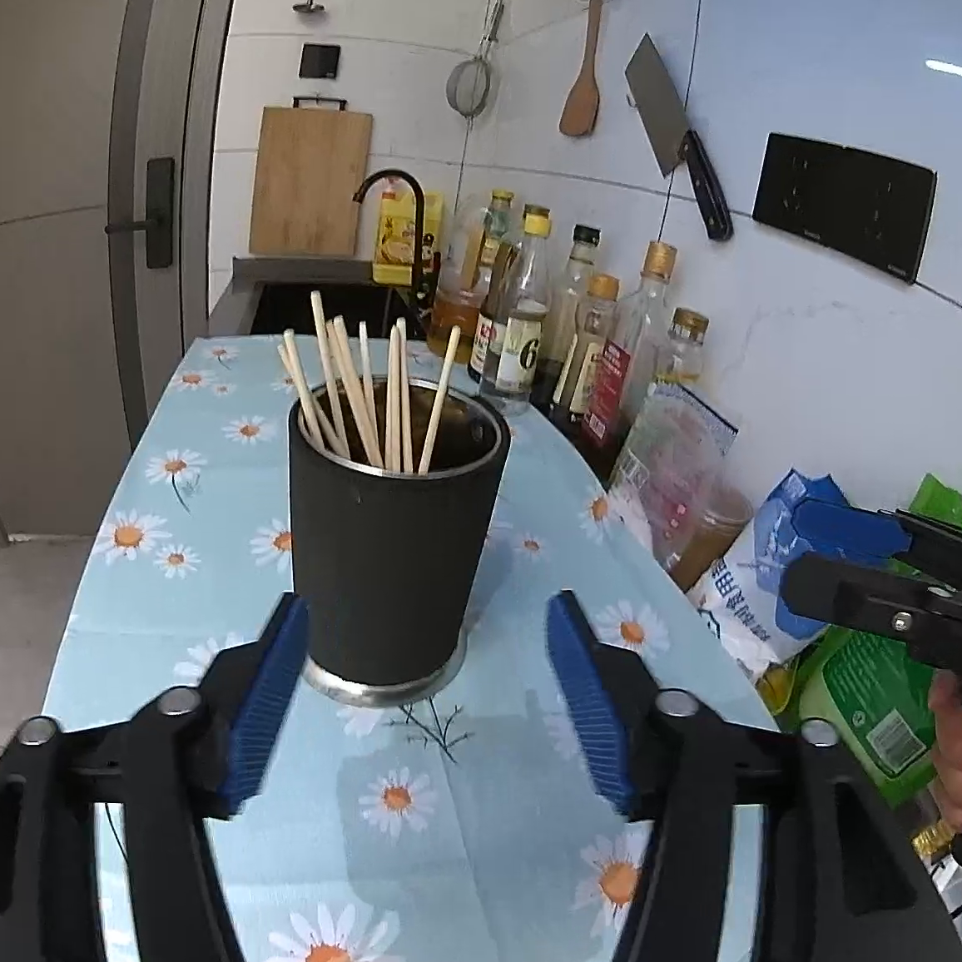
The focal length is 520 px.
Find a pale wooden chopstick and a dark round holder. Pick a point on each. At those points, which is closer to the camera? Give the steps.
Pale wooden chopstick: at (430, 438), depth ≈ 28.3 cm
Dark round holder: at (389, 550), depth ≈ 22.7 cm
Comparison: 22.7 < 28.3
Closer: dark round holder
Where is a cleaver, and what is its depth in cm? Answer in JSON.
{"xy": [676, 145], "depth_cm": 41.8}
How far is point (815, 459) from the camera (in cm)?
32.7
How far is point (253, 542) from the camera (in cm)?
39.2
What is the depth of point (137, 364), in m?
1.214
